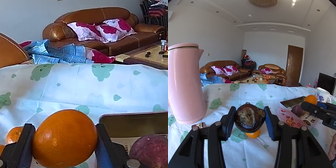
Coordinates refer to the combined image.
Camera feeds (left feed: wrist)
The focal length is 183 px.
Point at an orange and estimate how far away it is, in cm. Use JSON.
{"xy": [64, 138], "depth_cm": 9.5}
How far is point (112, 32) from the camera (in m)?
2.57
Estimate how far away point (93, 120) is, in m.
0.30
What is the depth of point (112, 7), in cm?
318.3
